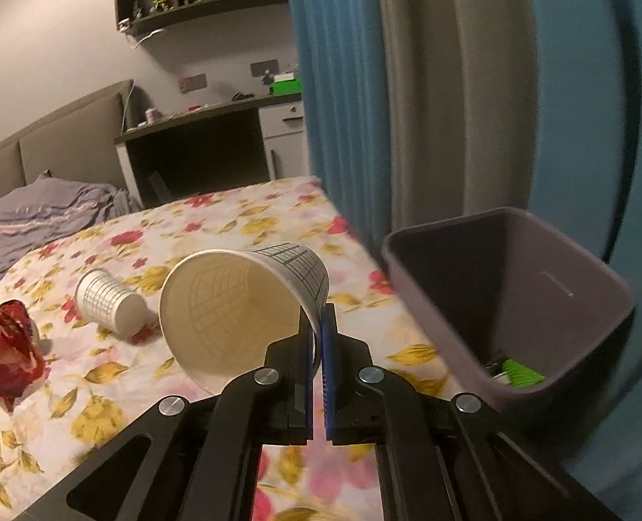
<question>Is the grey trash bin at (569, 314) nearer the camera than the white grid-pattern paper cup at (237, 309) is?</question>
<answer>No</answer>
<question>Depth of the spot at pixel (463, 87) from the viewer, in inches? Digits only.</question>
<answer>14.8</answer>
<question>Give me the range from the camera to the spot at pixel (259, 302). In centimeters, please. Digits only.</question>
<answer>16.6</answer>
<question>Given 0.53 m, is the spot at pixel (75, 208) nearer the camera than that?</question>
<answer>No</answer>
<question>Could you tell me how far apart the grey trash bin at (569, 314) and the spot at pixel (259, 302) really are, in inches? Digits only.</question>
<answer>15.0</answer>
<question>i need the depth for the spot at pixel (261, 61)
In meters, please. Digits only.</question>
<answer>1.627</answer>
